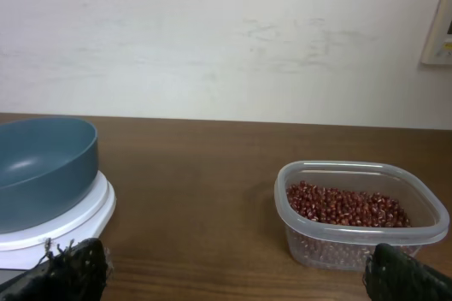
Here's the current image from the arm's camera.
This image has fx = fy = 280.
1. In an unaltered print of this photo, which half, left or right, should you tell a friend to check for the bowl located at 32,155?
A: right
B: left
B
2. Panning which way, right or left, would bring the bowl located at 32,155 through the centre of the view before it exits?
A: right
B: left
B
